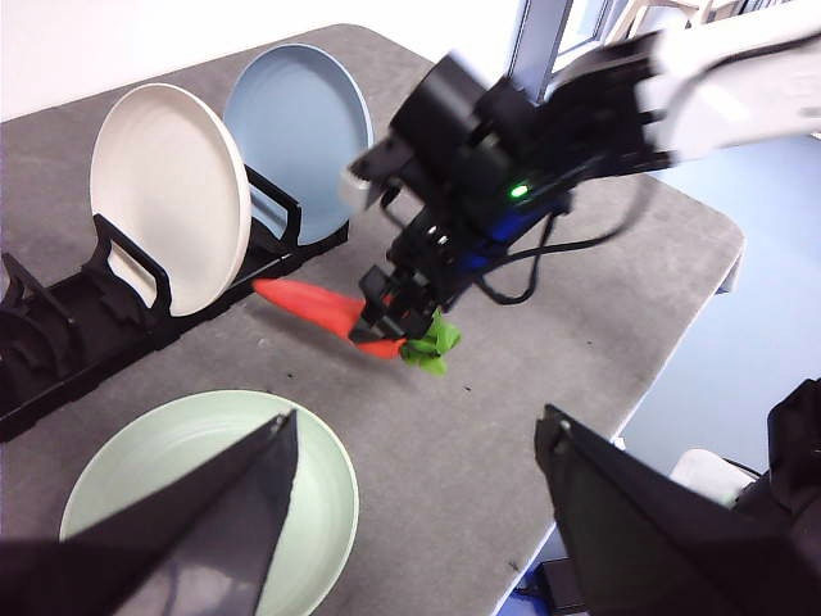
Describe the carrot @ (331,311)'s position with the gripper's fingertips as the reference point: three values x, y, z in inches, camera axes x forward, y right, z down.
=> (15.3, -3.1, -1.0)
